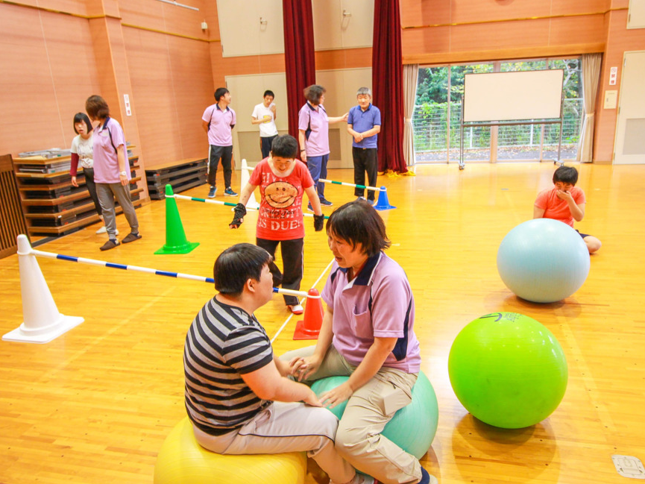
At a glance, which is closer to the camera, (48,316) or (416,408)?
(416,408)

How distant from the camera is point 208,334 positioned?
64.8 inches

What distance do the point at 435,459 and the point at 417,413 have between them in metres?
0.35

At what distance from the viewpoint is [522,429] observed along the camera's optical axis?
2.37 m

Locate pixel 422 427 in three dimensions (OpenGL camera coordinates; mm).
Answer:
(438, -813, -2035)

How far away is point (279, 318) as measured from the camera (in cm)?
375

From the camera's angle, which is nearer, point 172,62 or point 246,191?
point 246,191

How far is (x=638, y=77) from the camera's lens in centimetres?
915

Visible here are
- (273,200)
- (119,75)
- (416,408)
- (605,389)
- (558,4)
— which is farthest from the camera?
(558,4)

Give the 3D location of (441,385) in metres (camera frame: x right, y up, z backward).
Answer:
(0.72, -0.86, -2.78)

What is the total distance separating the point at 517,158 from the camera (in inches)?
425

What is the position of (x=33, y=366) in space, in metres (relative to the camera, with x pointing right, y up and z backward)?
(-1.98, -0.86, -3.30)

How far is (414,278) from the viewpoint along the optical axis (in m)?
4.38

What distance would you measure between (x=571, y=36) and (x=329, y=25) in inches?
199

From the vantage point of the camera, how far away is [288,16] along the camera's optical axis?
9911mm

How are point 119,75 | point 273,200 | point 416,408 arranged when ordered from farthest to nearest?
point 119,75 → point 273,200 → point 416,408

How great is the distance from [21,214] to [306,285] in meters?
4.30

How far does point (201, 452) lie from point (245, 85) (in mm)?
10366

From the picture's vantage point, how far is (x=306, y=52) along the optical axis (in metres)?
10.1

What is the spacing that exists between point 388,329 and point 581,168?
937cm

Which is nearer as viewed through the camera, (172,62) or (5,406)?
(5,406)

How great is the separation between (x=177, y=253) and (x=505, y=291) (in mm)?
3583

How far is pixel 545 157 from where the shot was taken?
1064 centimetres
